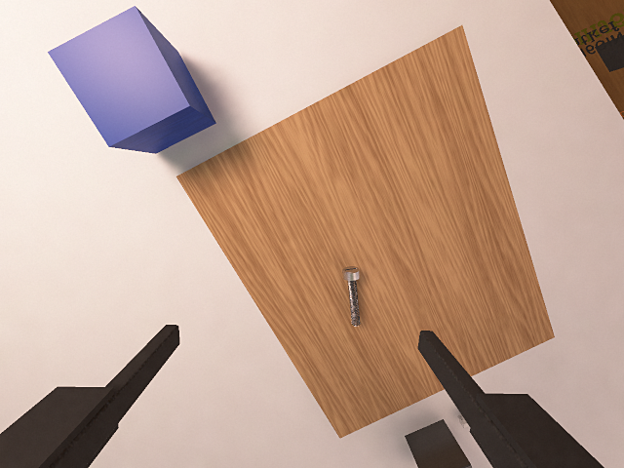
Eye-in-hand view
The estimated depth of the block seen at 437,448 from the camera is 263 mm.
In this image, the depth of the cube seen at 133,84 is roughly 144 mm.
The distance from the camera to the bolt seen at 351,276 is 220 mm.
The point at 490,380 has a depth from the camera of 278 mm.
